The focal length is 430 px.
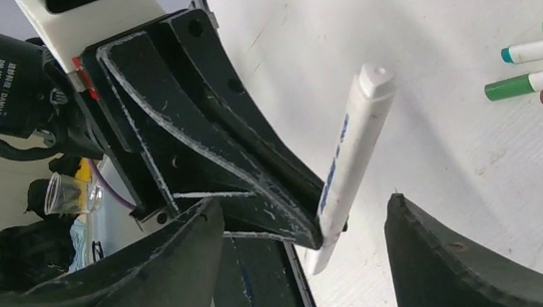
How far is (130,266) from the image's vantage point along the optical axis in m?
0.087

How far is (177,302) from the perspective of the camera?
0.094 meters

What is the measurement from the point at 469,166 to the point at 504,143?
2.9cm

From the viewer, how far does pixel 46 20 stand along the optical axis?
189 millimetres

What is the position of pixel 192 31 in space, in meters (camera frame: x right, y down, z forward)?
(-0.037, -0.058, 0.208)

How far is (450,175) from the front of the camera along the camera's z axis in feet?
0.992

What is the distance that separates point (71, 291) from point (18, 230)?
9.378 feet

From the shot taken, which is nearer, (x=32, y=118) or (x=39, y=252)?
(x=32, y=118)

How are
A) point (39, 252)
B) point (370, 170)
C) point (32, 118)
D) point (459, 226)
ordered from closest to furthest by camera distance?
point (32, 118) → point (459, 226) → point (370, 170) → point (39, 252)

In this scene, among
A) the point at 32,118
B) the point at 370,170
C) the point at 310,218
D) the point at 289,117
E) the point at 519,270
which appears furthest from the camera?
the point at 289,117

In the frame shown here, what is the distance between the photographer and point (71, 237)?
2545mm

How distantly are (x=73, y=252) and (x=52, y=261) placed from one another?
121 mm

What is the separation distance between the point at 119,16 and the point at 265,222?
0.115m

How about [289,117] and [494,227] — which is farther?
[289,117]

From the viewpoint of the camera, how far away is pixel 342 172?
0.478 ft

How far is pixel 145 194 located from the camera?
0.224 meters

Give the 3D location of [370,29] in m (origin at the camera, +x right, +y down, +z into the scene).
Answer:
(0.094, -0.117, 0.400)

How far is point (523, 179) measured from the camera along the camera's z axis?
0.854 ft

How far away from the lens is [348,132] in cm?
13.2

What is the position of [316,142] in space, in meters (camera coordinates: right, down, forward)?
(0.046, -0.012, 0.430)

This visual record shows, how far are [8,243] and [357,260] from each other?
2.646 metres

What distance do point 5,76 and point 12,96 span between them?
0.011m
